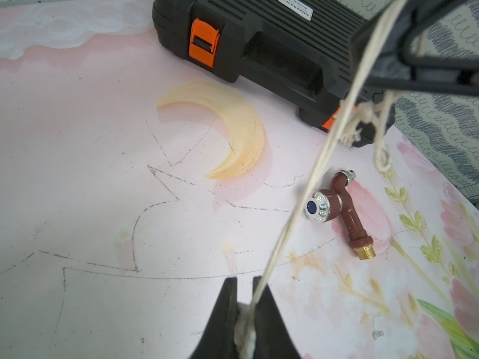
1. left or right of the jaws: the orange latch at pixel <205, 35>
left
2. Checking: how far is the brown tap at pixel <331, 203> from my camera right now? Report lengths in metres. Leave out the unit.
0.239
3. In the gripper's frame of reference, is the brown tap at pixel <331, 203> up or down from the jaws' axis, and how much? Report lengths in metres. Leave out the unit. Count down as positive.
+0.049
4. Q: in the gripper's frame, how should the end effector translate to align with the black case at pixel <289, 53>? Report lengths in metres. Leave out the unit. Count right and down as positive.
[+0.065, -0.103]
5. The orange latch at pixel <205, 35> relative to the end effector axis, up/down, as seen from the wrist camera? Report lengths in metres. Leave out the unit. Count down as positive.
-0.121
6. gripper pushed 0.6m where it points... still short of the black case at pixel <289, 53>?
nope
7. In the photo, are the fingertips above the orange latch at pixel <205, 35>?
nope
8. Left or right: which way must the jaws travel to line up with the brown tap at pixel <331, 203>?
right
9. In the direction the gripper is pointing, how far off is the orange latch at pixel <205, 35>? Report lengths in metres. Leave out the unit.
0.246
